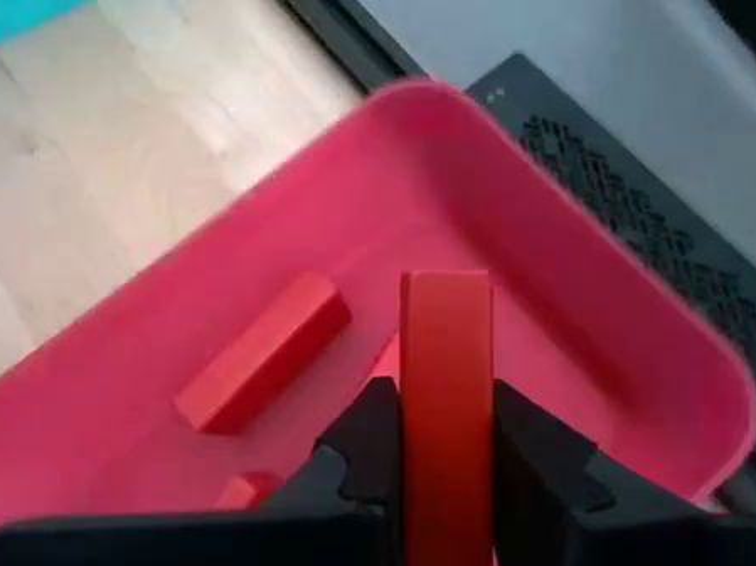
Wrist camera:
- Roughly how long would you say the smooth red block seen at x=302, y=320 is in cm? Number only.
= 5.8
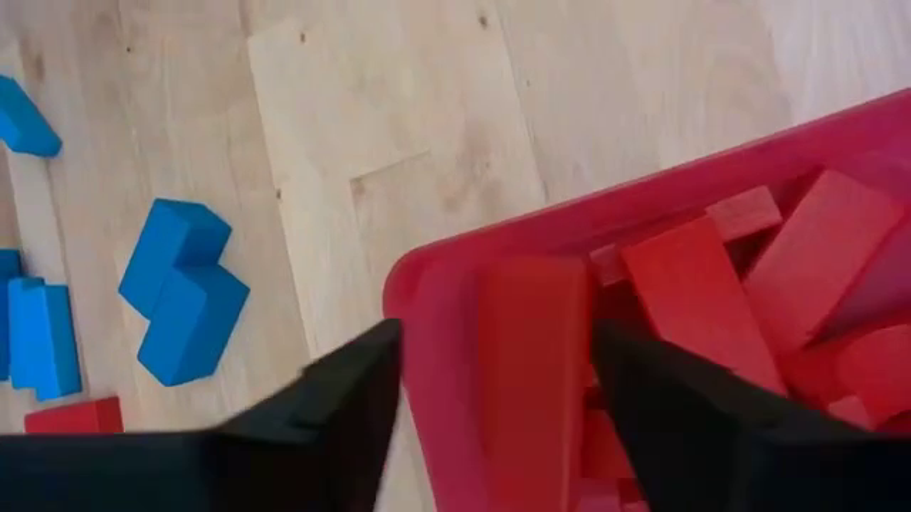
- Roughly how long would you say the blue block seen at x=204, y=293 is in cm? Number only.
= 6.8
